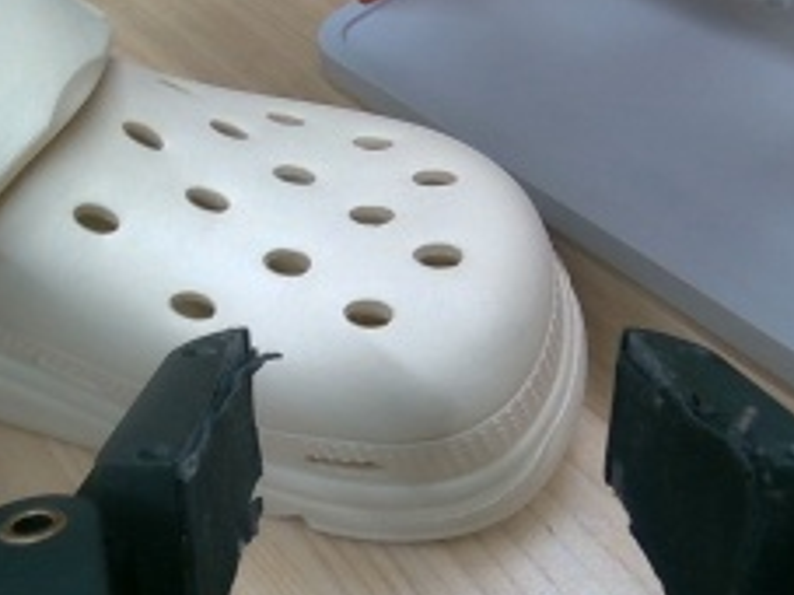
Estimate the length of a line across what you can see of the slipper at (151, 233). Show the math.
True span ~ 9.8 cm
Edges: (83, 444), (200, 85)
Span in the image = sqrt((200 - 83)**2 + (444 - 85)**2) = 378 px
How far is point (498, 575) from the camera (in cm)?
18.1
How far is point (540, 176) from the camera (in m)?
0.240
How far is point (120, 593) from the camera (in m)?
0.072
